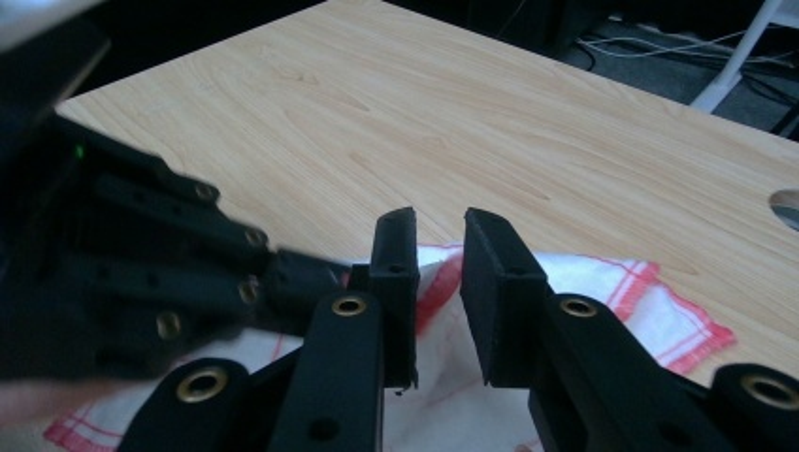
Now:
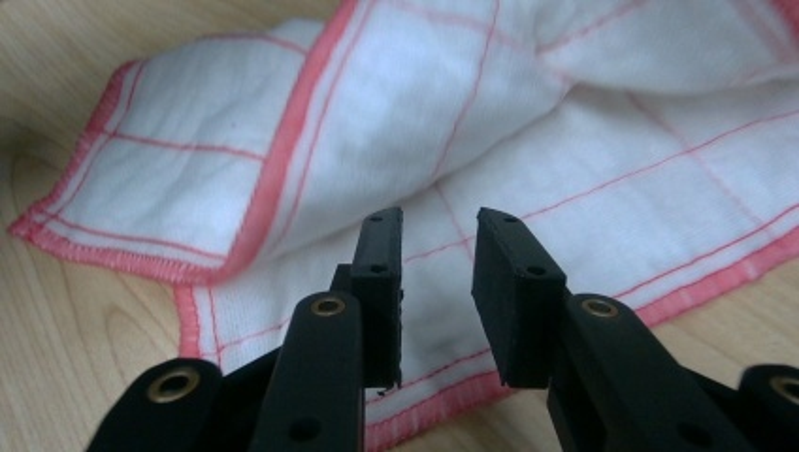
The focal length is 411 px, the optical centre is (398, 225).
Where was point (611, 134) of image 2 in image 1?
hidden
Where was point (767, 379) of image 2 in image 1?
on the gripper
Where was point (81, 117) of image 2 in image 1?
hidden
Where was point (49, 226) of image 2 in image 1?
[77, 428]
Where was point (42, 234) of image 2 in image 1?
[71, 435]
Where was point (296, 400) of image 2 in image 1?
on the gripper
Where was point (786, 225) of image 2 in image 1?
hidden
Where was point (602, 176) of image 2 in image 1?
hidden
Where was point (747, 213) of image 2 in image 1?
hidden
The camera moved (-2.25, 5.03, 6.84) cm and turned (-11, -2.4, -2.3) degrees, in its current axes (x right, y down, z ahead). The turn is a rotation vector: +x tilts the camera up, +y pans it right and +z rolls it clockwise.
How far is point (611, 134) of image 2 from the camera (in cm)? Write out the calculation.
Match in image 1: hidden, so can't triangulate
Estimated depth ≈ 16.0 cm
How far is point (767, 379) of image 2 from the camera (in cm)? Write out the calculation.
Match in image 1: it moves with the camera, so can't triangulate
Estimated depth ≈ 5.8 cm
